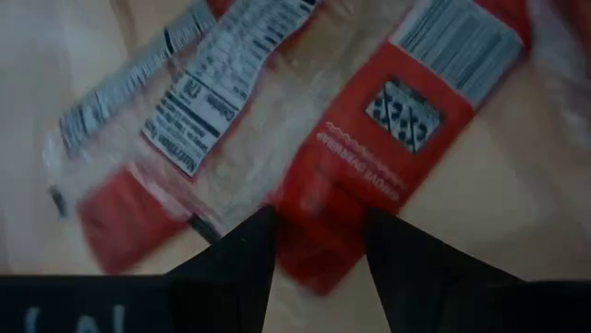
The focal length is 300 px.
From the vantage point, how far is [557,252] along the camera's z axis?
0.09 m

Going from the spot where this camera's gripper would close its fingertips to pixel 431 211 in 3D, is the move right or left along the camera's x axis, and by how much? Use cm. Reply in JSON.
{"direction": "right", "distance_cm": 3.5}

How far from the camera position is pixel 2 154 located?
7.10 inches

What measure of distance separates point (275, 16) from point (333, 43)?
0.03 m

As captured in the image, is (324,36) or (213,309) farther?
(324,36)

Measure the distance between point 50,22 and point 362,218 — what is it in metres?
0.23

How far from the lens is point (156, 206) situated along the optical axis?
12.8 cm

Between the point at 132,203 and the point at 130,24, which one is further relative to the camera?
the point at 130,24

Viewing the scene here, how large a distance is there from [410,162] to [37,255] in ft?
0.61

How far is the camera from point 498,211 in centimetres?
9.4

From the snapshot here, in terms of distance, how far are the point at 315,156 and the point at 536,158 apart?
0.07 metres

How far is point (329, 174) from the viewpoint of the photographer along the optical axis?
0.11 meters

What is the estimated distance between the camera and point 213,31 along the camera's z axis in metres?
0.13

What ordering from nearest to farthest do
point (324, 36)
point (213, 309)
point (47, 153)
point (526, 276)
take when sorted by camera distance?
point (213, 309) < point (526, 276) < point (324, 36) < point (47, 153)

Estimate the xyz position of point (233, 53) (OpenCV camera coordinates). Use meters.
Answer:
(-0.027, -0.048, 0.123)

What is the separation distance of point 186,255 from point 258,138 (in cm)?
5.8

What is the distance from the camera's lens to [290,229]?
0.360 feet

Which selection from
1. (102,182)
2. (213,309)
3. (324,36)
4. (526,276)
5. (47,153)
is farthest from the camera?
(47,153)

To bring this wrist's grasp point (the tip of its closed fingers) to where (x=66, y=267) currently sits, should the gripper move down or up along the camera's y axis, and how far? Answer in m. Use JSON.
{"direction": "down", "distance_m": 0.029}

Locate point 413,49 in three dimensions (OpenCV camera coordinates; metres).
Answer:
(0.041, -0.043, 0.106)

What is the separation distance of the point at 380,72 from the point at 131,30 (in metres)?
0.14

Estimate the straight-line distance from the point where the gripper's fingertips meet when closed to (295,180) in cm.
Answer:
1.9

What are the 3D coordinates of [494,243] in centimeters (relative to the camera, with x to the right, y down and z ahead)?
(6.1, 2.3, 9.2)

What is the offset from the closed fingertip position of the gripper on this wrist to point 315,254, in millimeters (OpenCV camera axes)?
(-4, 12, -2)

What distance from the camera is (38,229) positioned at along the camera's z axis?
0.16 meters

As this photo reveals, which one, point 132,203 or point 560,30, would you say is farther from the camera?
point 132,203

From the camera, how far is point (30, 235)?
15.8 cm
